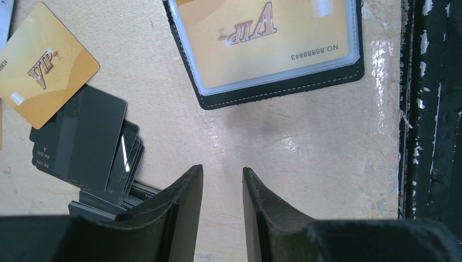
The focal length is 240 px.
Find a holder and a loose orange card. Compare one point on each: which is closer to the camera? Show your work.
Holder: at (283, 90), depth ≈ 14.5 cm
Loose orange card: at (46, 63), depth ≈ 17.1 cm
Comparison: 14.5 < 17.1
Closer to the camera: holder
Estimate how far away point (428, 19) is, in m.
0.12
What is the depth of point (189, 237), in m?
0.10
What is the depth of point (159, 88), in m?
0.17
